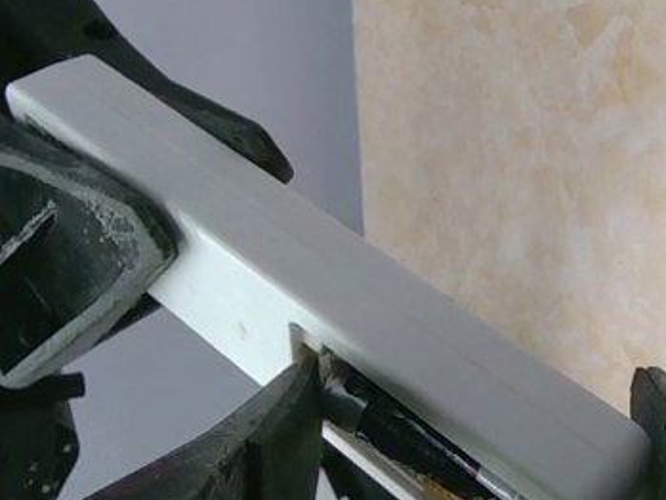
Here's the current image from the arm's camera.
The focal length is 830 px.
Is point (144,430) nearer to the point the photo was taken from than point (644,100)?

no

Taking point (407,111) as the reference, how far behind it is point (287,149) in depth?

about 120 mm

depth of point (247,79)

about 787 mm

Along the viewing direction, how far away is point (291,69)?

about 801 mm

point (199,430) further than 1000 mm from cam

no

